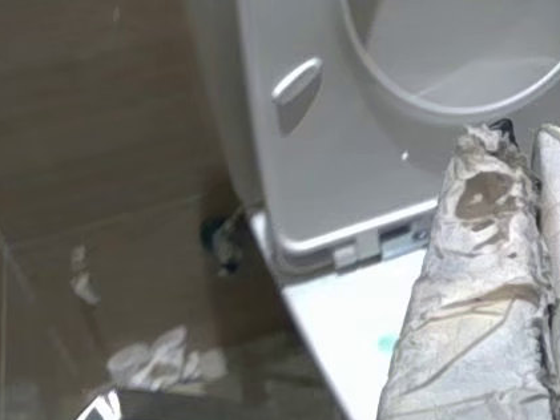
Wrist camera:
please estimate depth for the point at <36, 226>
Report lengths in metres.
1.095 m

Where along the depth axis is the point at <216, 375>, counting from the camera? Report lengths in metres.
1.255 m

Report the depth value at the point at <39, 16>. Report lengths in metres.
0.939 m

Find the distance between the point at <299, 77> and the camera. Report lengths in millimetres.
661 mm

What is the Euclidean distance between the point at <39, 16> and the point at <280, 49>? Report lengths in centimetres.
38.9 cm

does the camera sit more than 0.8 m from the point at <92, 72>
Yes

